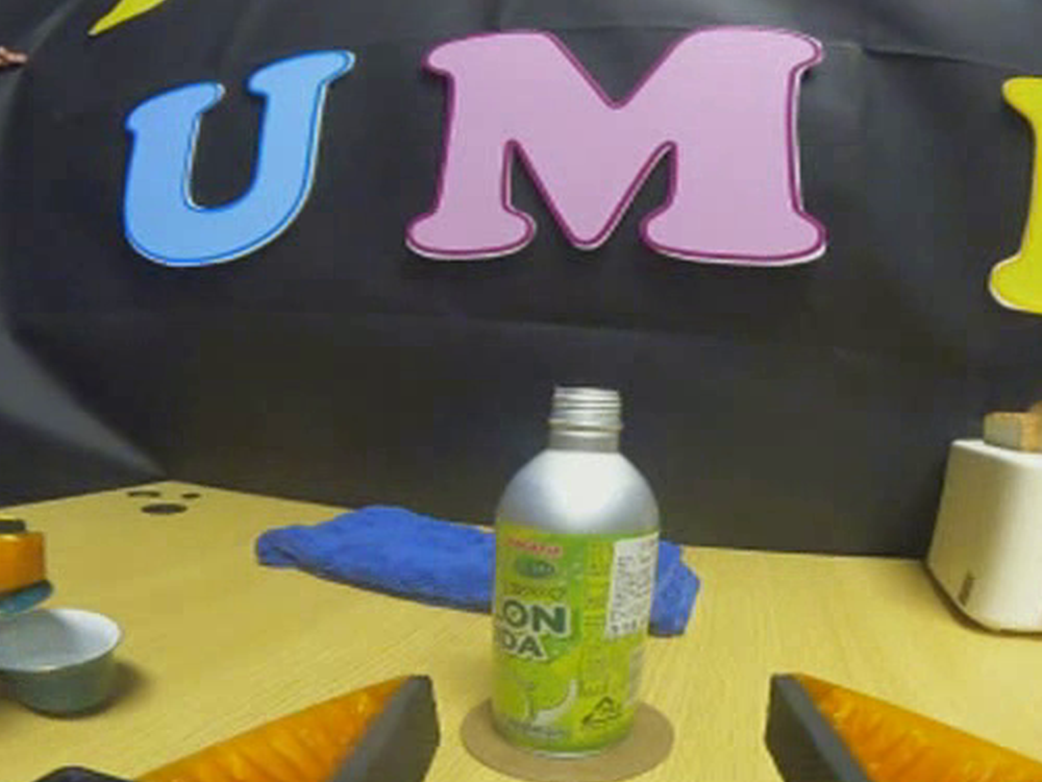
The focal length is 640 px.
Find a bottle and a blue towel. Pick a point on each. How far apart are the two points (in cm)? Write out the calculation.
Bottle: pixel (576, 509), depth ≈ 23.0 cm
Blue towel: pixel (392, 551), depth ≈ 43.9 cm
Difference across the image ≈ 14.9 cm
Depth difference = 43.9 - 23.0 = 20.9 cm
Straight-line distance = √(difference across the image² + depth difference²) = √(14.9² + 20.9²) = 25.7 cm
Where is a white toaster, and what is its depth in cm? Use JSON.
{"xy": [1040, 526], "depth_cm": 36.2}
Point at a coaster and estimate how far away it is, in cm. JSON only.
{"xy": [642, 749], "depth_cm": 26.2}
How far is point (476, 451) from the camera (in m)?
0.587
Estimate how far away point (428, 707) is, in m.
0.140
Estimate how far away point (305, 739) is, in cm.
10.4
